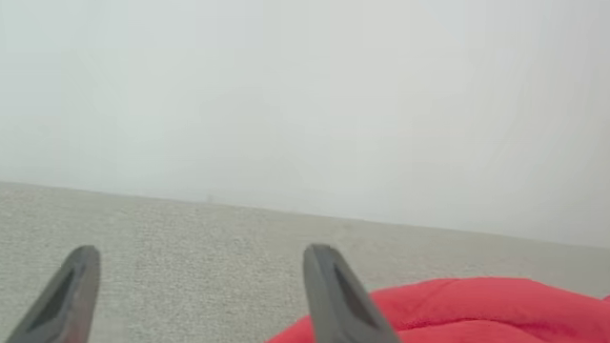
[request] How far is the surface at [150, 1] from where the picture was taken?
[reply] Approximately 19.4 in.
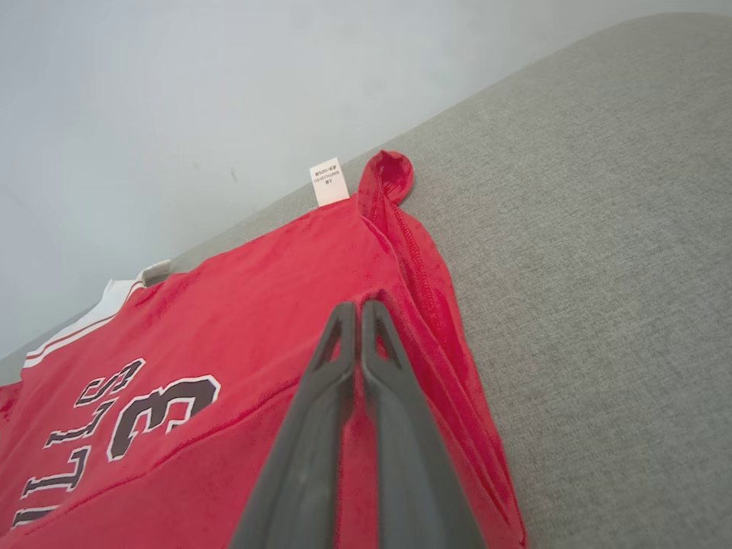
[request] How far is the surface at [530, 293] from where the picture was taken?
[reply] Approximately 6.7 in.
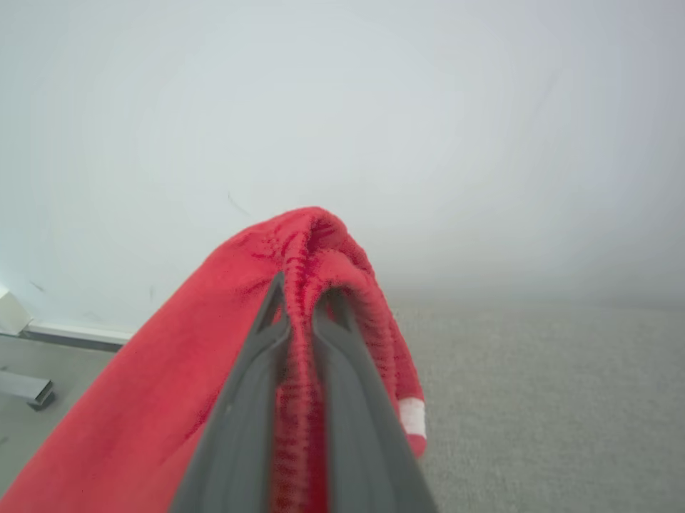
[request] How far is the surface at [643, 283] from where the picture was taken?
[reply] Approximately 15.9 in.
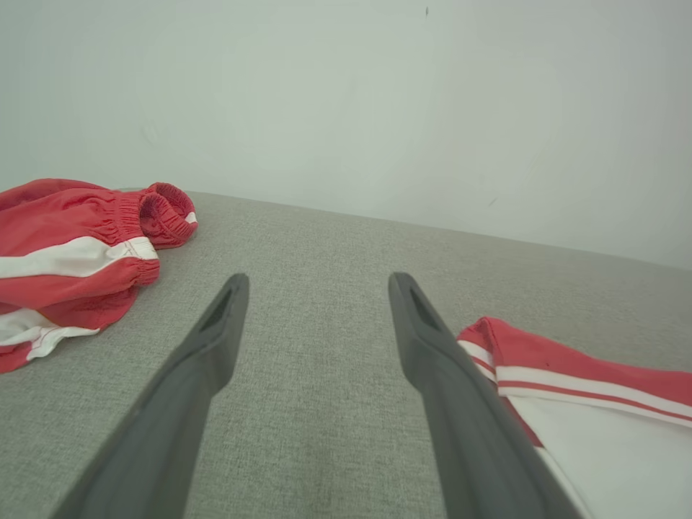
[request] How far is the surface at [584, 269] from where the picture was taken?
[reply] Approximately 16.2 in.
